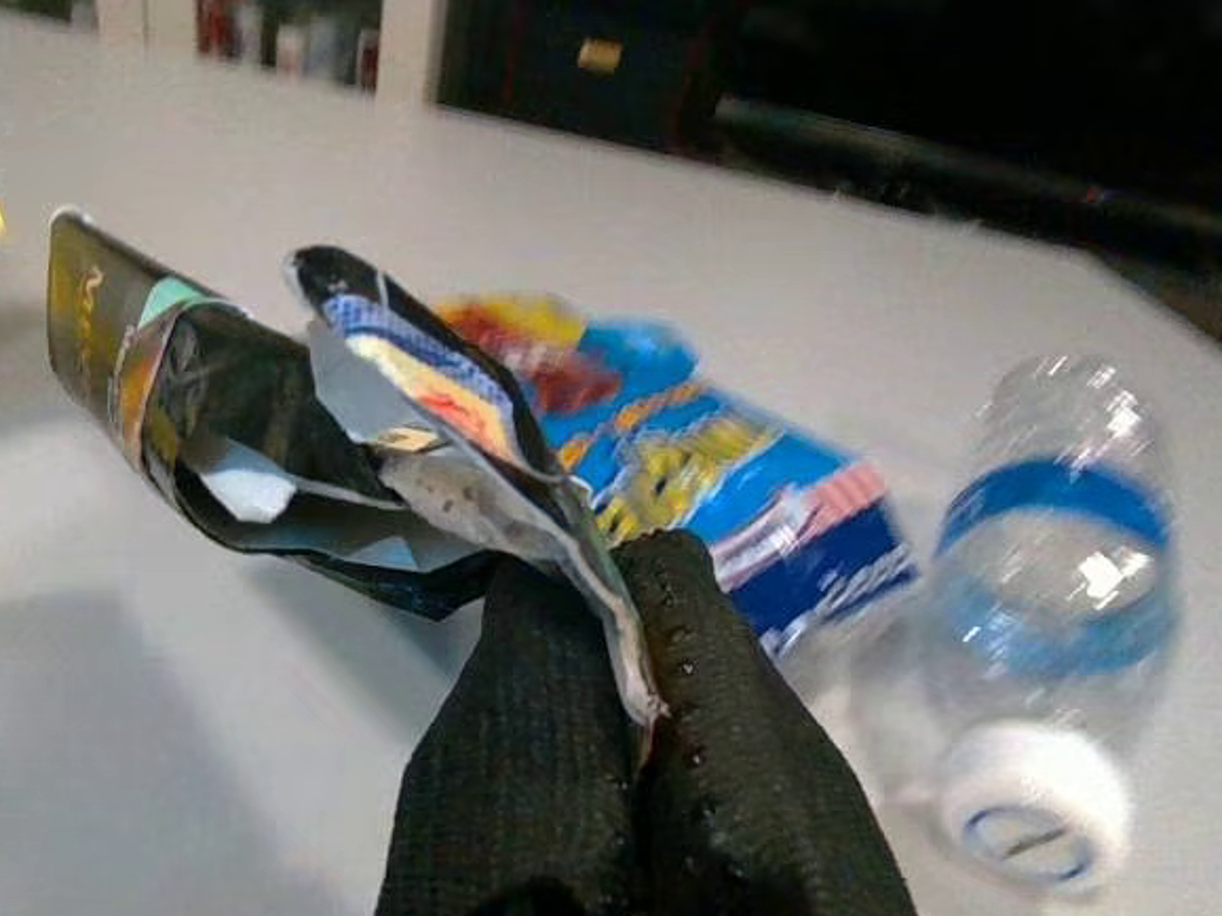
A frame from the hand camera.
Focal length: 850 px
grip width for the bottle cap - 3.3 cm
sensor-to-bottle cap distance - 15.0 cm
